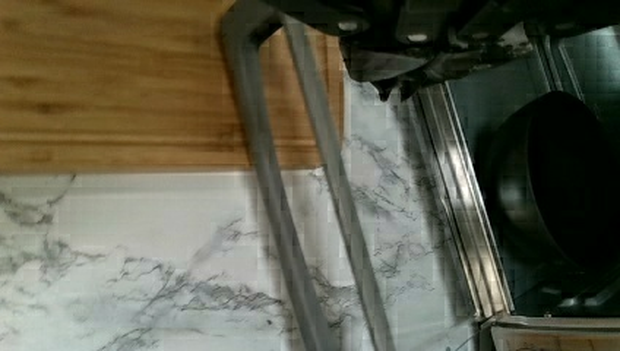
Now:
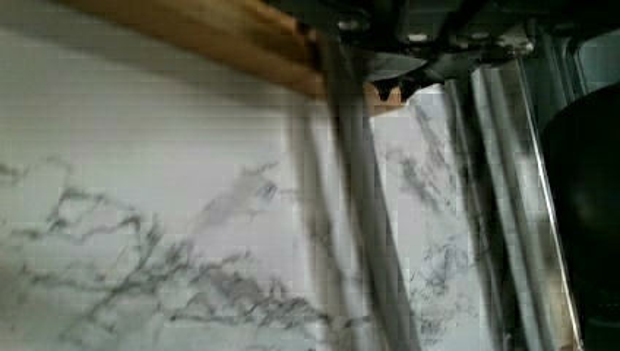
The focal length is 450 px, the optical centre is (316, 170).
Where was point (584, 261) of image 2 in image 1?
[521, 244]
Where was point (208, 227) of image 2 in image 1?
[198, 263]
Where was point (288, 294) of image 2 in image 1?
[252, 291]
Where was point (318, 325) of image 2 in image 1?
[274, 306]
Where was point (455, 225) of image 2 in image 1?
[409, 225]
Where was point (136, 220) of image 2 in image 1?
[160, 266]
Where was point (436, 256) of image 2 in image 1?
[387, 251]
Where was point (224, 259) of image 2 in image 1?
[209, 278]
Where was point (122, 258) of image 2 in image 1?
[154, 284]
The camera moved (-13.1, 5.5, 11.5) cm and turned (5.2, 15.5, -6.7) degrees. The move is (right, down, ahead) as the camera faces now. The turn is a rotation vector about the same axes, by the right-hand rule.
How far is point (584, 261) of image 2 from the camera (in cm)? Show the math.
Same point in image 1: (521, 244)
Lens distortion: small
Without the rotation = (521, 244) rotated by (-5.2, -15.5, 6.7) degrees = (379, 295)
Shift in x = 379 - 584 = -205 px
Pixels from centre = 379 - 316 = 63 px
Depth = (focal length × move right - pixels from centre × move ahead) / shift = (450 × (-13.1) - 63 × 11.5) / (-205) = (-5895 - 724.5) / (-205) = -6619.5 / (-205) = 32.3 cm
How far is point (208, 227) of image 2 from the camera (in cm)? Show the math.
Same point in image 1: (198, 263)
Lens distortion: small
Without the rotation = (198, 263) rotated by (-5.2, -15.5, 6.7) degrees = (35, 297)
Shift in x = 35 - 208 = -173 px
Pixels from centre = 35 - 316 = -281 px
Depth = (focal length × move right - pixels from centre × move ahead) / shift = (450 × (-13.1) - (-281) × 11.5) / (-173) = (-5895 - (-3231.5)) / (-173) = -2663.5 / (-173) = 15.4 cm
